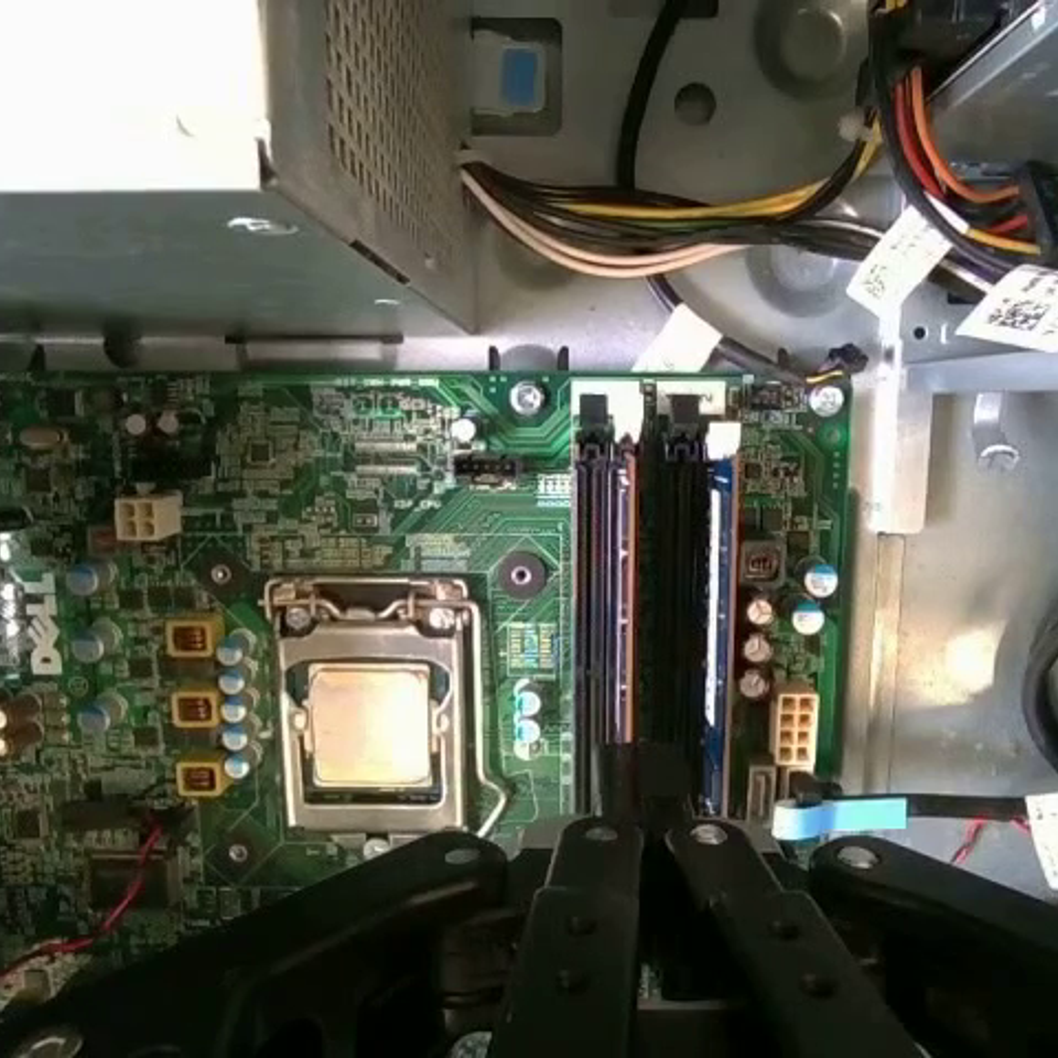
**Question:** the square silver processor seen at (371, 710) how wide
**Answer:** 3.1 cm

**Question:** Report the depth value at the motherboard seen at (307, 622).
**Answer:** 21.7 cm

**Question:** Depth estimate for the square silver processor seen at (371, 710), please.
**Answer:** 21.7 cm

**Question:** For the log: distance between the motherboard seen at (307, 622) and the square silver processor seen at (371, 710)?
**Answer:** 2.7 cm

